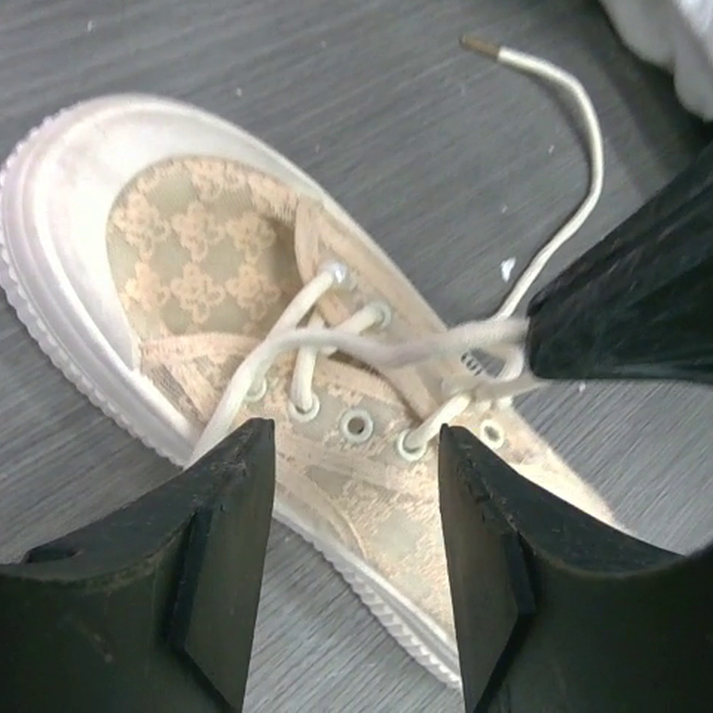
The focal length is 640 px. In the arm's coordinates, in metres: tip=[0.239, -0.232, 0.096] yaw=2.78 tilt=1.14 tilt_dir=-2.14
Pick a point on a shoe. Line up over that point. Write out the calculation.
Shoe: pixel (183, 259)
Going straight down, the gripper lands at: (313, 448)
Gap right in the image ≈ -0.037 m
Gap up in the image ≈ 0.051 m
Image right, in the arm's axes = (cos(yaw), sin(yaw)) = (cos(2.78), sin(2.78)) = (-0.935, 0.354)
Image up, in the arm's axes = (-sin(yaw), cos(yaw)) = (-0.354, -0.935)
Move = gap right · image right + gap up · image up = -0.037 · (-0.935, 0.354) + 0.051 · (-0.354, -0.935) = (0.017, -0.061) m
Goal = tip + move = (0.239, -0.232) + (0.017, -0.061) = (0.256, -0.293) m
Distance to move = √(0.017² + (-0.061)²) = 0.063 m
Lined up before the move (within 0.02 m)? 0.063 ≥ 0.02, so no
